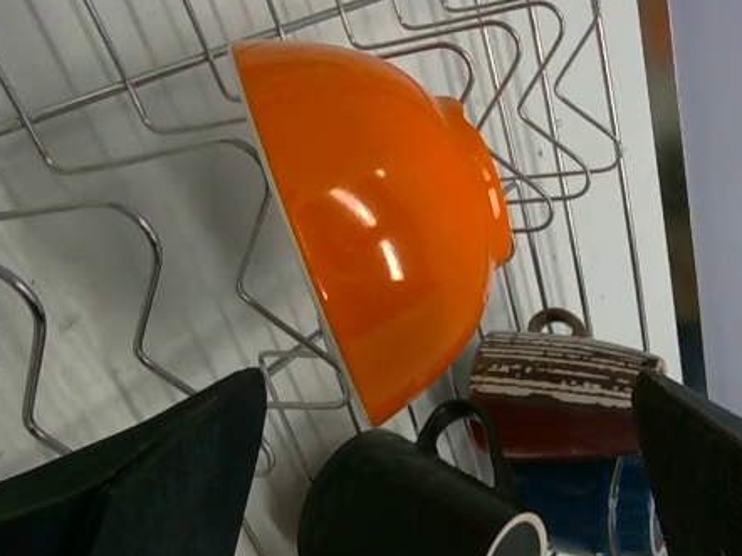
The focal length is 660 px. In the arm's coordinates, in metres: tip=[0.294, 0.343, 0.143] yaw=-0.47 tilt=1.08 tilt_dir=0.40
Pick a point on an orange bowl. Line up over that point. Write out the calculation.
Orange bowl: at (380, 172)
Where the gripper would land: (375, 340)
Gap right in the image ≈ 0.005 m
Gap up in the image ≈ 0.042 m
Image right, in the arm's axes = (cos(yaw), sin(yaw)) = (cos(-0.47), sin(-0.47)) = (0.892, -0.453)
Image up, in the arm's axes = (-sin(yaw), cos(yaw)) = (0.453, 0.892)
Move = gap right * image right + gap up * image up = 0.005 * (0.892, -0.453) + 0.042 * (0.453, 0.892) = (0.023, 0.035) m
Target = tip + move = (0.294, 0.343) + (0.023, 0.035) = (0.317, 0.378) m
Length of the move = sqrt(0.023^2 + 0.035^2) = 0.042 m
Lined up before moving (within 0.02 m)? 0.042 >= 0.02, so no
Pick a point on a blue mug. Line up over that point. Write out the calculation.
Blue mug: at (593, 504)
Where the gripper would land: (375, 340)
Gap right in the image ≈ 0.177 m
Gap up in the image ≈ -0.121 m
Image right, in the arm's axes = (cos(yaw), sin(yaw)) = (cos(-0.47), sin(-0.47)) = (0.892, -0.453)
Image up, in the arm's axes = (-sin(yaw), cos(yaw)) = (0.453, 0.892)
Move = gap right * image right + gap up * image up = 0.177 * (0.892, -0.453) + (-0.121) * (0.453, 0.892) = (0.103, -0.188) m
Target = tip + move = (0.294, 0.343) + (0.103, -0.188) = (0.397, 0.155) m
Length of the move = sqrt(0.103^2 + (-0.188)^2) = 0.214 m
Lined up before moving (within 0.02 m)? 0.214 >= 0.02, so no
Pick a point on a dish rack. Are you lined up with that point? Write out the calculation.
Dish rack: at (96, 264)
Where the gripper would land: (375, 340)
Gap right in the image ≈ -0.020 m
Gap up in the image ≈ 0.012 m
Image right, in the arm's axes = (cos(yaw), sin(yaw)) = (cos(-0.47), sin(-0.47)) = (0.892, -0.453)
Image up, in the arm's axes = (-sin(yaw), cos(yaw)) = (0.453, 0.892)
Move = gap right * image right + gap up * image up = -0.020 * (0.892, -0.453) + 0.012 * (0.453, 0.892) = (-0.012, 0.020) m
Target = tip + move = (0.294, 0.343) + (-0.012, 0.020) = (0.282, 0.363) m
Length of the move = sqrt((-0.012)^2 + 0.020^2) = 0.023 m
Lined up (within 0.02 m)? 0.023 >= 0.02, so no
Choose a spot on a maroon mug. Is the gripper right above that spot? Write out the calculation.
Maroon mug: at (556, 392)
Where the gripper would land: (375, 340)
Gap right in the image ≈ 0.150 m
Gap up in the image ≈ -0.057 m
Image right, in the arm's axes = (cos(yaw), sin(yaw)) = (cos(-0.47), sin(-0.47)) = (0.892, -0.453)
Image up, in the arm's axes = (-sin(yaw), cos(yaw)) = (0.453, 0.892)
Move = gap right * image right + gap up * image up = 0.150 * (0.892, -0.453) + (-0.057) * (0.453, 0.892) = (0.108, -0.119) m
Target = tip + move = (0.294, 0.343) + (0.108, -0.119) = (0.402, 0.224) m
Length of the move = sqrt(0.108^2 + (-0.119)^2) = 0.161 m
Lined up (within 0.02 m)? 0.161 >= 0.02, so no
